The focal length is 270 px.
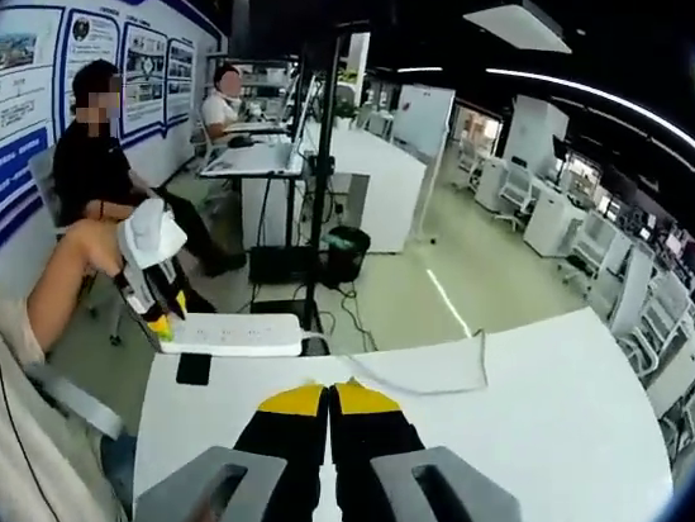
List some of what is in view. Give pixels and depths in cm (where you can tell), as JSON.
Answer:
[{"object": "power strip", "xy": [238, 332], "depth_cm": 37.3}, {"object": "white table", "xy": [532, 425]}]

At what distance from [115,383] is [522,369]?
5.055ft

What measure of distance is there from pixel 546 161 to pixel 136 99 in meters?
6.73

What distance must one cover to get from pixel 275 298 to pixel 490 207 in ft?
11.26

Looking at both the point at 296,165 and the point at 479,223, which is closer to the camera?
the point at 296,165

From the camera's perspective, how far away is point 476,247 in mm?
2539

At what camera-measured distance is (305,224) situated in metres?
2.09

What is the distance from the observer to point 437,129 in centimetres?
182.9

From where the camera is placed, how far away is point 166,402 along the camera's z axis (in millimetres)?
258

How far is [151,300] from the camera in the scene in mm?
285

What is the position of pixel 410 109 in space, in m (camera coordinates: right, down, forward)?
(0.616, -1.418, 2.176)

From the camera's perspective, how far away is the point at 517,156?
4742mm

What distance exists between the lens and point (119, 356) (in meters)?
0.92

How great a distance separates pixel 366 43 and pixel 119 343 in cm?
343.3

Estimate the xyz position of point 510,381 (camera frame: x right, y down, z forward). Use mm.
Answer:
(302, 217, 384)

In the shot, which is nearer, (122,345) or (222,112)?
(122,345)

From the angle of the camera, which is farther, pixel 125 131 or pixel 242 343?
pixel 125 131

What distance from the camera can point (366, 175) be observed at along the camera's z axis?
1.68m
